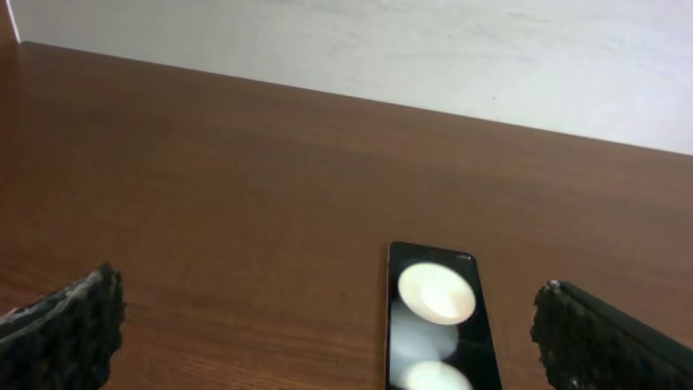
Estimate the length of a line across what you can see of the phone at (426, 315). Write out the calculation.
Actual size: about 7.1 cm
Edge pixels: (387, 315), (486, 315)
Size in the image = 486 - 387 = 99 px
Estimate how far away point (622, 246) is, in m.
0.406
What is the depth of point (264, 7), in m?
0.592
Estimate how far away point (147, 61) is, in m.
0.657
